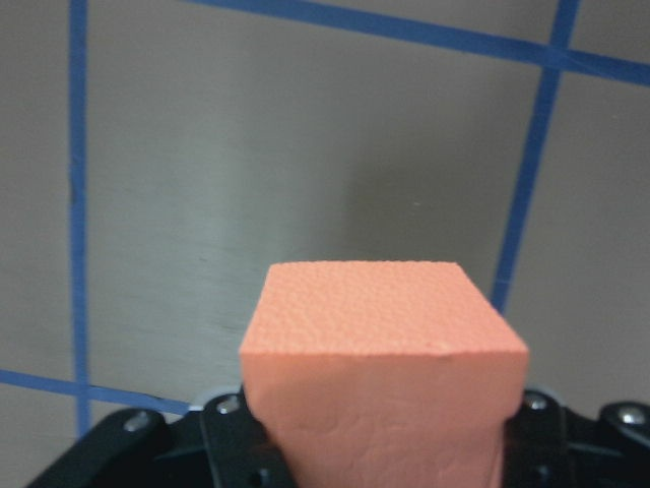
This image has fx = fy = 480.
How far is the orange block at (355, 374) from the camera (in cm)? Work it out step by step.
True span ≈ 5.9 cm
Edge pixels: (243, 374), (524, 374)
Span in the image = 524 − 243 = 281 px
Distance = focal length × true span ÷ span in the image = 480 × 5.9 ÷ 281 = 10.1 cm
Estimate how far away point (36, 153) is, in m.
0.261
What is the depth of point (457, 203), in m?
0.252
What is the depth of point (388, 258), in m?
0.263
